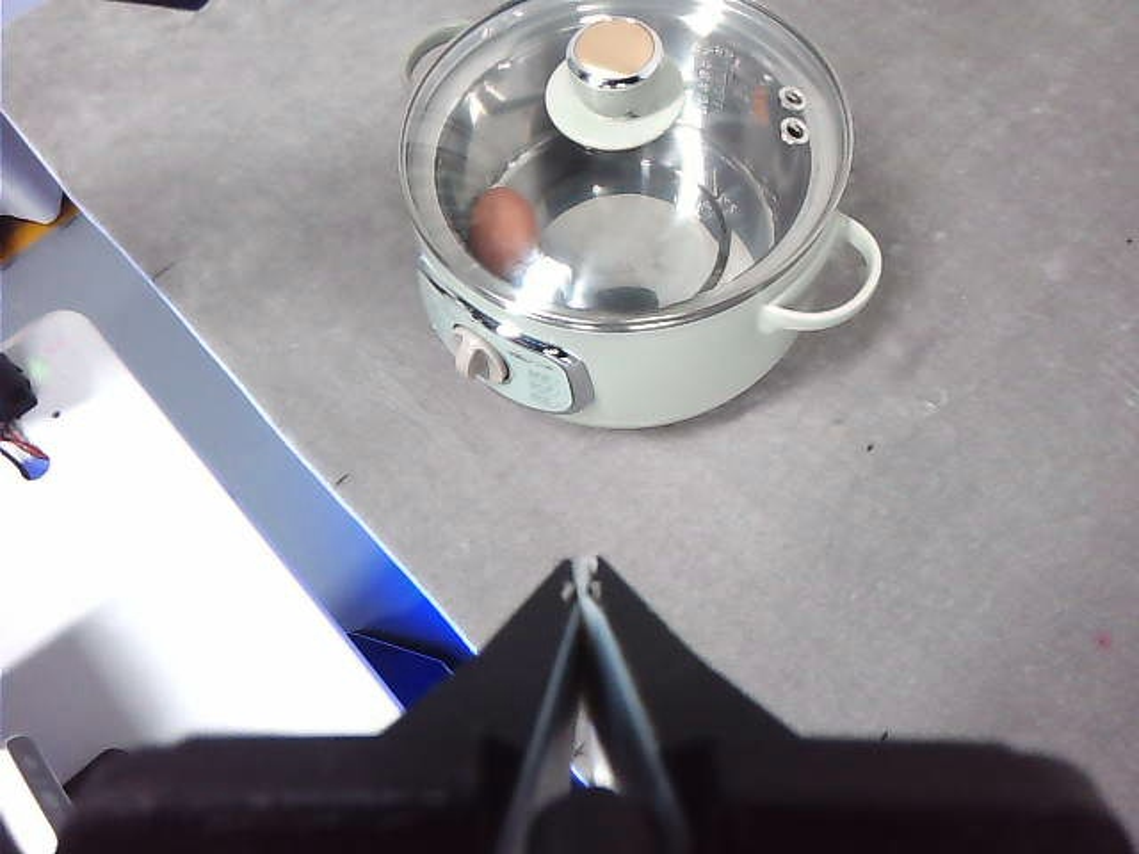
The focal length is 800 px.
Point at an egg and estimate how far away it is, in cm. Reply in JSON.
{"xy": [504, 223], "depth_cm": 48.3}
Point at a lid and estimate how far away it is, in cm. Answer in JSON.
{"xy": [689, 150], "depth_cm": 49.4}
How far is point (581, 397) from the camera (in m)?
0.437
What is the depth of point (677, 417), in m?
0.471
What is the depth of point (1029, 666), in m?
0.436
